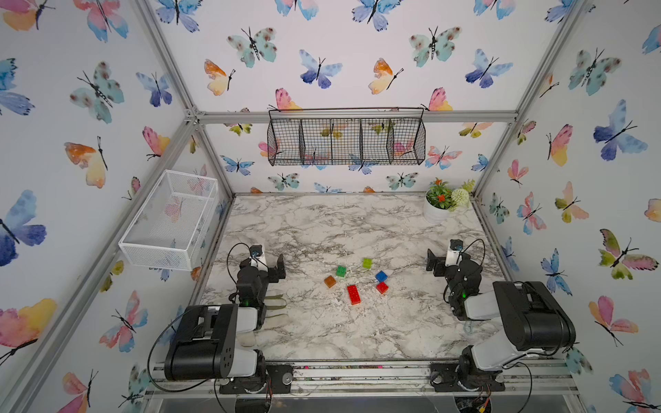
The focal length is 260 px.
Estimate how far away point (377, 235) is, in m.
1.081
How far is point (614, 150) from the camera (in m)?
0.631
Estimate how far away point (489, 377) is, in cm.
68.9
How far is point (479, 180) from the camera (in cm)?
120.2
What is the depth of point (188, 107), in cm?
91.0
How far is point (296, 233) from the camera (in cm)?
109.5
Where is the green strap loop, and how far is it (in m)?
(274, 297), 0.910 m
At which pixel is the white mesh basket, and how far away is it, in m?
(174, 220), 0.880 m
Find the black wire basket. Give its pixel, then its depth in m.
(377, 134), 1.004 m
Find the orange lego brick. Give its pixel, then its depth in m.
(329, 281), 0.937 m
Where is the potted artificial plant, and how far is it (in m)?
(440, 200), 1.004 m
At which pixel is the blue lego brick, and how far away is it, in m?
(380, 276), 0.952 m
